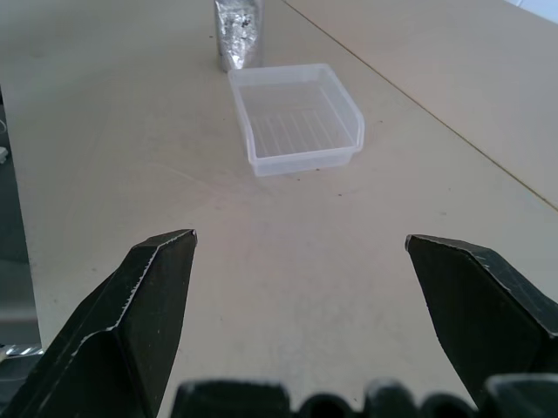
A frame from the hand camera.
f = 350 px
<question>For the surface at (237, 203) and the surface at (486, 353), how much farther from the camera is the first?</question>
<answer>8.2 inches</answer>
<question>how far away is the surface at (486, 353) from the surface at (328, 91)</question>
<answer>12.3 inches</answer>
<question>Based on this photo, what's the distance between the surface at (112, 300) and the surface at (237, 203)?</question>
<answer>8.6 inches</answer>
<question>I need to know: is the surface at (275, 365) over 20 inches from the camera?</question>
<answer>no</answer>
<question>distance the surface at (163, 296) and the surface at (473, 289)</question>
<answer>2.7 inches</answer>
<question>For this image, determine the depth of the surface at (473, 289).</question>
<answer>2.9 inches</answer>
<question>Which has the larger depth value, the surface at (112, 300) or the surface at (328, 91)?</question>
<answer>the surface at (328, 91)</answer>
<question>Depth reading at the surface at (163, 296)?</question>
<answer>3.0 inches</answer>
